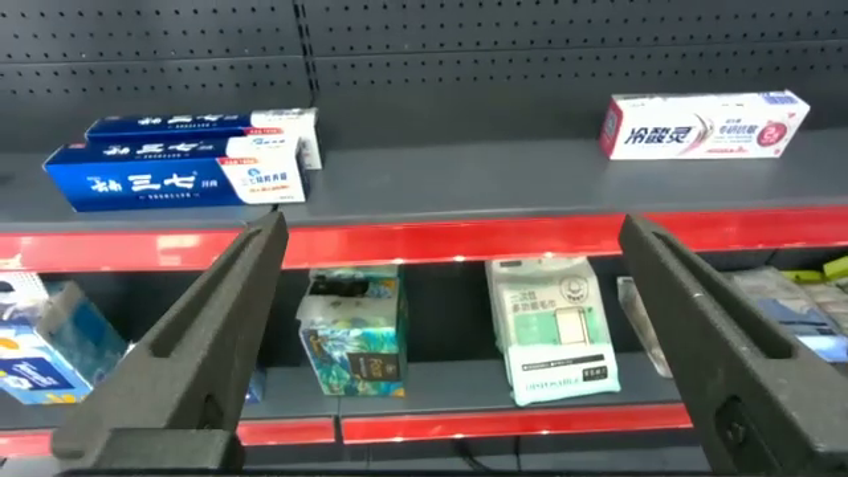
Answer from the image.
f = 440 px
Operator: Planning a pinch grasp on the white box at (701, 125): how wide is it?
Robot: 6.4 cm.
